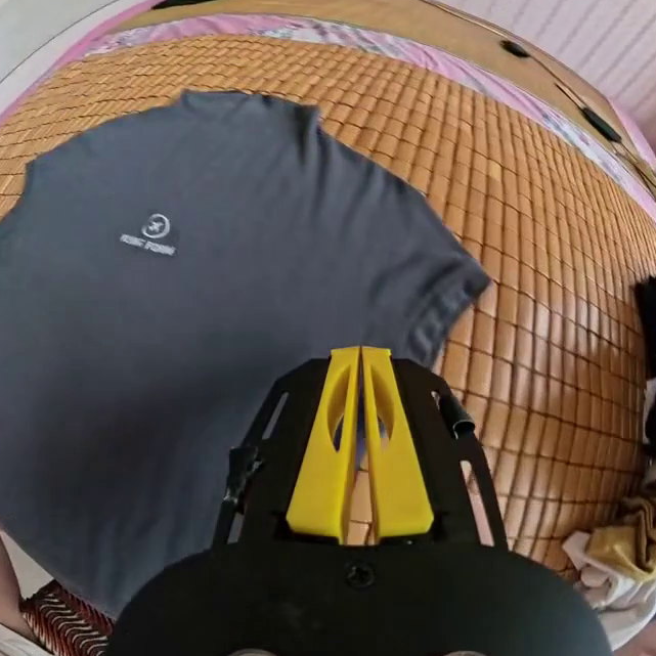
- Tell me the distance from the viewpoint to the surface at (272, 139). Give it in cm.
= 29.5
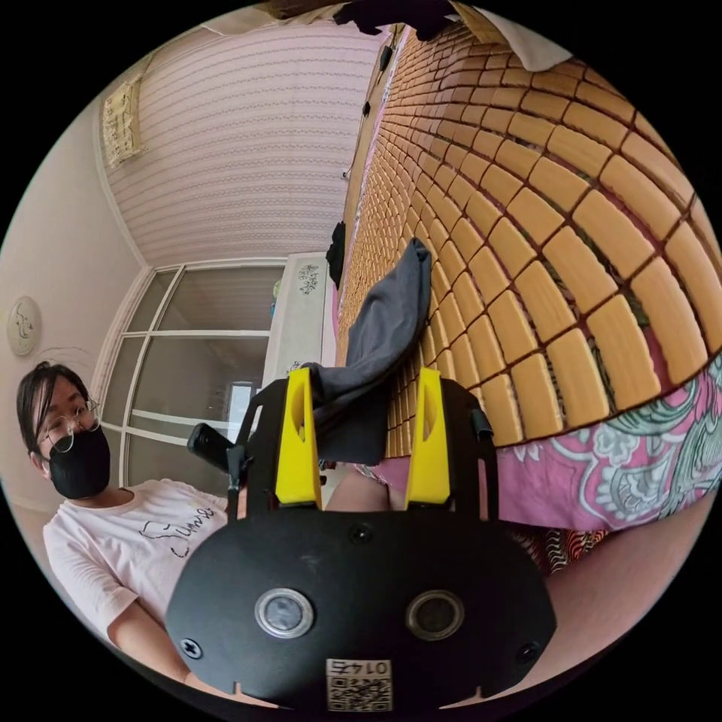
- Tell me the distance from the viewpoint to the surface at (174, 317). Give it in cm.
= 176.1
